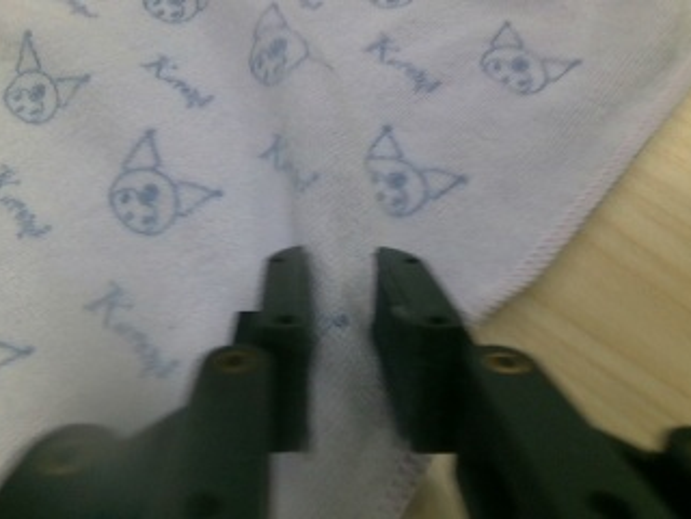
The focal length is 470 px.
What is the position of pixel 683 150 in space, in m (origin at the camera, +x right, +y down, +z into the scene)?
(0.095, -0.031, 0.143)

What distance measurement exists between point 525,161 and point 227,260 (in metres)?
0.079

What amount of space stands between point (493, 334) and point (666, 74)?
0.093 m

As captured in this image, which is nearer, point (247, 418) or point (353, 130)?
point (247, 418)

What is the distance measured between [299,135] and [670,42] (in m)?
0.108

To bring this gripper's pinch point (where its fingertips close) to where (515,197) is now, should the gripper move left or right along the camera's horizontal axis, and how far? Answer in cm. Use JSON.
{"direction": "right", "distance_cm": 4.3}

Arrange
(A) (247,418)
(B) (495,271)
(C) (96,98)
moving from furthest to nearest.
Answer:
(C) (96,98), (B) (495,271), (A) (247,418)

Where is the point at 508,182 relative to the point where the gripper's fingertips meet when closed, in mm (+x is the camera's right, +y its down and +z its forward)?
(42, -27, 7)

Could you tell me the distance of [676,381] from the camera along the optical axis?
0.380 feet

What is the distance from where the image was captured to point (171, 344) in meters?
0.109

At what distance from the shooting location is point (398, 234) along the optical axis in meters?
0.114

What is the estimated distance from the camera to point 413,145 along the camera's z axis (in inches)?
5.00

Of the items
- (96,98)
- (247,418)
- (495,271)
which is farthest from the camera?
(96,98)

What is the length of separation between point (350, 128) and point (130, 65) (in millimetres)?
86

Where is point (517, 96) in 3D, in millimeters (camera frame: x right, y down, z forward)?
(47, -45, 134)

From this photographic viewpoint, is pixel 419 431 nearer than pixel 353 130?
Yes

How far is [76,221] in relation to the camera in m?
0.128

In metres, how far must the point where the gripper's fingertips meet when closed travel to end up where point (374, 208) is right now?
0.023

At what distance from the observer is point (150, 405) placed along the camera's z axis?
102 mm

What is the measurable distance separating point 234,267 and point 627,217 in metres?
0.104

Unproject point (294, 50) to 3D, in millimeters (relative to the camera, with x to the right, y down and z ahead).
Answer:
(-16, -64, 144)

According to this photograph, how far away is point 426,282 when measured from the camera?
0.087 m

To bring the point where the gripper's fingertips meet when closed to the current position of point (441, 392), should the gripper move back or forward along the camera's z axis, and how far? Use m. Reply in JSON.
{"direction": "back", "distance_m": 0.037}

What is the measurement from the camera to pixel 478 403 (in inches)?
2.64

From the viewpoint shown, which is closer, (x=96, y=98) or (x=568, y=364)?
(x=568, y=364)

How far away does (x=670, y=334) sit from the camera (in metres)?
0.121

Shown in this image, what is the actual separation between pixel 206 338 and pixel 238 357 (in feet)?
0.146
